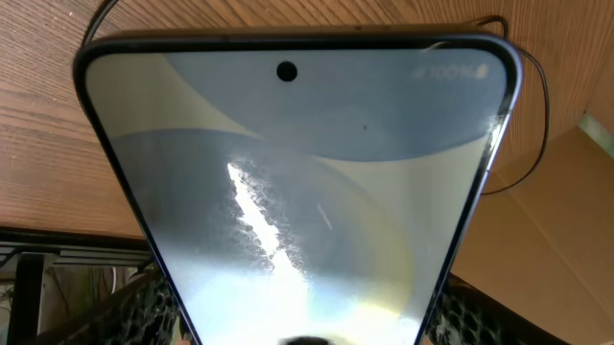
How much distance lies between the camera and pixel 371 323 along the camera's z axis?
8.8 cm

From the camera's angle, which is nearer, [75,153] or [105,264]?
[75,153]

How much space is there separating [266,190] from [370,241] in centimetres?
2.7

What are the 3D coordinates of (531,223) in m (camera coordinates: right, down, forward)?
(0.560, 0.127, 0.775)

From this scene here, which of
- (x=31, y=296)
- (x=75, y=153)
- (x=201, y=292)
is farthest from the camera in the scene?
(x=31, y=296)

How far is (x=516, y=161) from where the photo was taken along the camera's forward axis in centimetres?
82.8

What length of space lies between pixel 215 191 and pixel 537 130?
0.845 metres

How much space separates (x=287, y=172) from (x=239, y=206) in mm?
14

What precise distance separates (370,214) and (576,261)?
901 mm

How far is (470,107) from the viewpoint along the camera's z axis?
5.4cm

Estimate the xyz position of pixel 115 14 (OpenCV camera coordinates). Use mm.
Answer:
(-138, -114, 221)

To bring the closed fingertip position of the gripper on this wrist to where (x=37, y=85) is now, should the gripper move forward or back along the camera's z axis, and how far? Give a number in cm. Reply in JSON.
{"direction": "forward", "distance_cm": 14.7}

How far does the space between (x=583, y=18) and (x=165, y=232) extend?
0.583 metres

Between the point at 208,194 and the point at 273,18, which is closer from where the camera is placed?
the point at 208,194

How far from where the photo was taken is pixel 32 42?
0.712 ft

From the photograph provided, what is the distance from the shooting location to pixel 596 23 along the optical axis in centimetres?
44.1

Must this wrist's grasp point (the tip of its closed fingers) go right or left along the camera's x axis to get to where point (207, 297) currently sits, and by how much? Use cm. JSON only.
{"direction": "left", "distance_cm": 2.7}

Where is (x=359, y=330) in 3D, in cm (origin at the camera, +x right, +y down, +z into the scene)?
(1.6, 4.8, 9.4)

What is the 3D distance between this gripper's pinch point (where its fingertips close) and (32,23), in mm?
255

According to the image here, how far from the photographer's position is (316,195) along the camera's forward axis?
0.065m

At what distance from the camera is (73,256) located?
1.388ft

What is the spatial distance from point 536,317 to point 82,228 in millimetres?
927

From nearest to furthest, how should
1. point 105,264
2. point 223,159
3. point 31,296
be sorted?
1. point 223,159
2. point 31,296
3. point 105,264

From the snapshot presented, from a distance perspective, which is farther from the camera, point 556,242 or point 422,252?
point 556,242

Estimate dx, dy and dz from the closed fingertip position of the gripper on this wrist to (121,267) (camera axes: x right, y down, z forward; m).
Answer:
(-0.289, 0.114, 0.385)

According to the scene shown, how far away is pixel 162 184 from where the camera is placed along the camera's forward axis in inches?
2.59

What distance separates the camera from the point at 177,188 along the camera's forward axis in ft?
0.217
